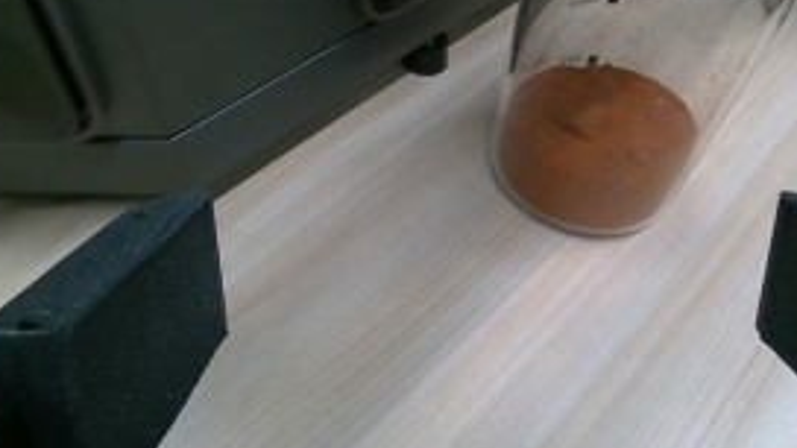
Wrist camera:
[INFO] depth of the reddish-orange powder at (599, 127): 15.7 centimetres
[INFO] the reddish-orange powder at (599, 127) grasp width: 4.9 centimetres
